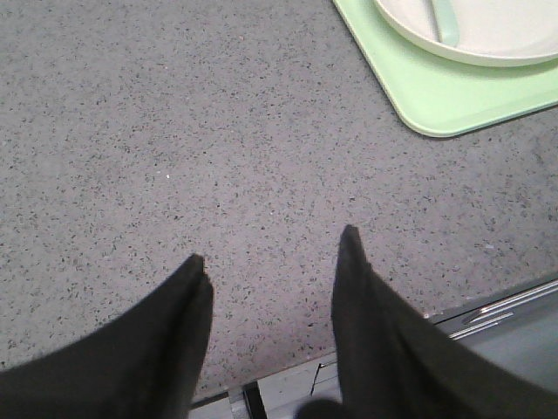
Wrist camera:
Please determine how far apart the spot at pixel (109, 314) and the spot at pixel (57, 135) are. Give it in inches. No need to be exact. Digits only.
7
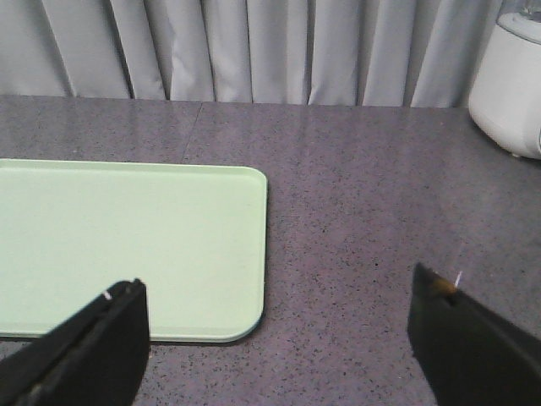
Please determine how far apart the spot at pixel (420, 299) and the spot at pixel (365, 46) are. Give it in inches. No need to be exact. Digits only.
26
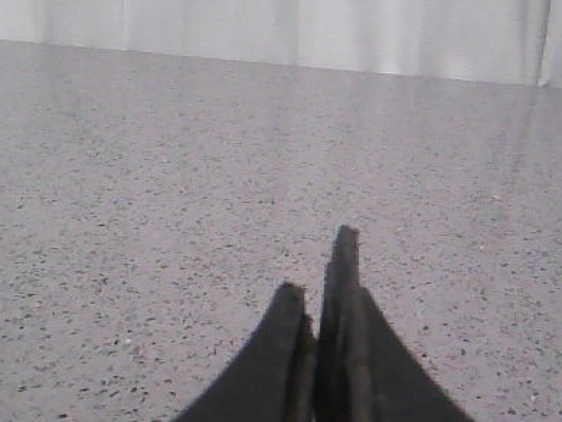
Please determine how far apart the spot at pixel (445, 372) and the spot at pixel (268, 154) are. Give it in inches. No need to be exact. Digits only.
10
